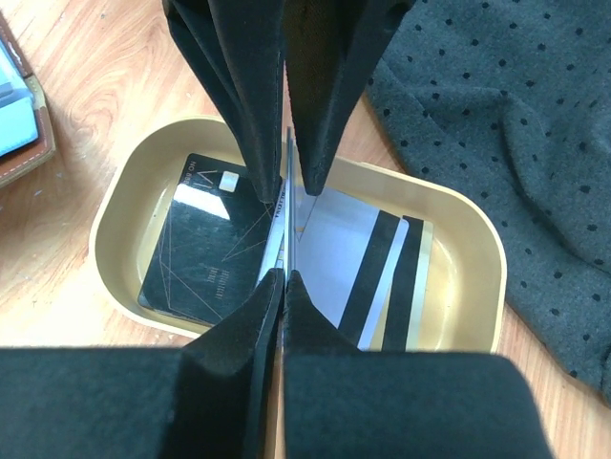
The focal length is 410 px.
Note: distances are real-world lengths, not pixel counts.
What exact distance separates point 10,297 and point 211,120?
136 millimetres

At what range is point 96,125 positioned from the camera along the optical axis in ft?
0.767

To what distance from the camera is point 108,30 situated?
250 millimetres

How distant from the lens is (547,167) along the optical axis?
0.230 meters

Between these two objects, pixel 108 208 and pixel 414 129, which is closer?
pixel 108 208

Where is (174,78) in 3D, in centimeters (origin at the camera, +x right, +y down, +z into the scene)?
(-8.0, -9.2, 24.8)

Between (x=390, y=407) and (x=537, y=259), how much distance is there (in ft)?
0.811

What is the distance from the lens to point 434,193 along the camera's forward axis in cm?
20.4

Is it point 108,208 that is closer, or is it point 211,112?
point 108,208

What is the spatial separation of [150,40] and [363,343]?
0.221 meters

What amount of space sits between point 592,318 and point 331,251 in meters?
0.146

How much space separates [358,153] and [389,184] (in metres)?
0.052

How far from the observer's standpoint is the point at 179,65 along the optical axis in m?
0.251

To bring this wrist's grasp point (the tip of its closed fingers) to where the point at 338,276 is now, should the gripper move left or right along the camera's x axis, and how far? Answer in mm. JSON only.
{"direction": "right", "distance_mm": 25}

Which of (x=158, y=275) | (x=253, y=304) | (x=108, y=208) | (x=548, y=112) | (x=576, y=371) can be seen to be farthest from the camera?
(x=548, y=112)

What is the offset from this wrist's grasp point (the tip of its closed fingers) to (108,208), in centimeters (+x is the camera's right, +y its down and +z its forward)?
(-8.1, -2.8, 3.5)

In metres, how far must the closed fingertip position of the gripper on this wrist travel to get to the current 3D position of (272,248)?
0.070

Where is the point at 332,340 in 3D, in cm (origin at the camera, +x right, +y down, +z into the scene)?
(0.6, 2.3, 8.5)

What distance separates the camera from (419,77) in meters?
0.258

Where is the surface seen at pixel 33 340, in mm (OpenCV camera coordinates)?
(-135, 55, 201)

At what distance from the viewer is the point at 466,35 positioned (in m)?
0.263

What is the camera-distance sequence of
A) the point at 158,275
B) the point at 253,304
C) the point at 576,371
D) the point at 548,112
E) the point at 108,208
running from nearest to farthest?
the point at 253,304 < the point at 108,208 < the point at 158,275 < the point at 576,371 < the point at 548,112

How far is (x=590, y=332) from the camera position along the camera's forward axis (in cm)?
22.4

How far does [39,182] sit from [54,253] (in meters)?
0.042

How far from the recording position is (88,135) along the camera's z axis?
0.760 feet

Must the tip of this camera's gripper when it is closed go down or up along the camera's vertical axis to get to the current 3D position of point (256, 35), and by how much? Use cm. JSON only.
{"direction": "up", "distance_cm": 6.7}

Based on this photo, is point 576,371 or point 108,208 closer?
point 108,208
